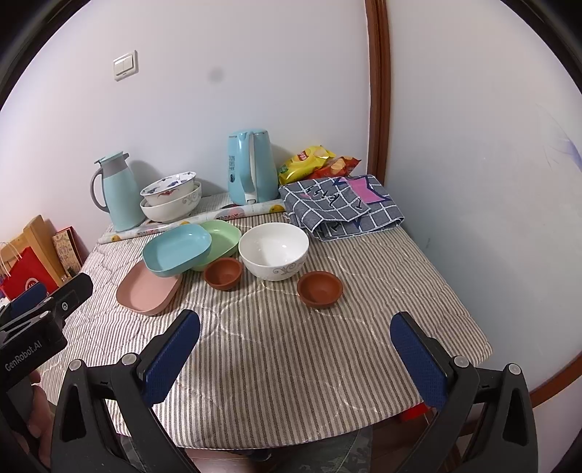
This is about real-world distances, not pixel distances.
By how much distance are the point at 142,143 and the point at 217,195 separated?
329mm

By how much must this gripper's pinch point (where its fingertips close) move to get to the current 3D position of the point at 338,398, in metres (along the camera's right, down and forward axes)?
(0.053, 0.153, 0.104)

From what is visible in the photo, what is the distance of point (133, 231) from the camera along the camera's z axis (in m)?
0.52

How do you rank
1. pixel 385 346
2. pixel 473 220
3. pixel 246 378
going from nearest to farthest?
pixel 246 378, pixel 385 346, pixel 473 220

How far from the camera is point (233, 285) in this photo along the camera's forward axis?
364 millimetres

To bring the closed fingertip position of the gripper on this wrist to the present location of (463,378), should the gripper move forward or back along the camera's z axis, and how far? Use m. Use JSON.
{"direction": "back", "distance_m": 0.076}

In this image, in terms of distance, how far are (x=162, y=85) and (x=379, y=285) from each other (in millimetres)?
793

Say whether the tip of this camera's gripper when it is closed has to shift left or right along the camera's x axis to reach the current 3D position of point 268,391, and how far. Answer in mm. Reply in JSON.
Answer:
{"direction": "left", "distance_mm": 37}

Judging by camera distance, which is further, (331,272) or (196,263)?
(331,272)

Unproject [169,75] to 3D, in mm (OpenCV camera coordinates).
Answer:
(-379, -519, 442)

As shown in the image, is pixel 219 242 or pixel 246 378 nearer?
pixel 246 378

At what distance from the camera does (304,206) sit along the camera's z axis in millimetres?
479

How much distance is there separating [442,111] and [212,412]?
729 millimetres

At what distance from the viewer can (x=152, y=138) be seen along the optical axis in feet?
1.78

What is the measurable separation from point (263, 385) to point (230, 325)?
0.11 meters

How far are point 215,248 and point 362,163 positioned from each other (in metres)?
0.60

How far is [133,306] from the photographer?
1.123ft

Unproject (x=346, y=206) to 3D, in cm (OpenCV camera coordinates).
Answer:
(12.2, -10.0, 52.4)

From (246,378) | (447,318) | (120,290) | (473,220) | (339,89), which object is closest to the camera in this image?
(246,378)

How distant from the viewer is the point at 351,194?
0.54 m

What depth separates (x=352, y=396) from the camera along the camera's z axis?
0.23 metres

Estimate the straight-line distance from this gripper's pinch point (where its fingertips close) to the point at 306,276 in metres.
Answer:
0.24

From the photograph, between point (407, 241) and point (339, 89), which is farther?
point (339, 89)

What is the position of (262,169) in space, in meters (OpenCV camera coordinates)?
(-0.088, -0.204, 0.554)

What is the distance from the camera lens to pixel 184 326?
90 millimetres

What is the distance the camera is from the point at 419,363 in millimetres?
74

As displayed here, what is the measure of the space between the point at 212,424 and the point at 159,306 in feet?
0.69
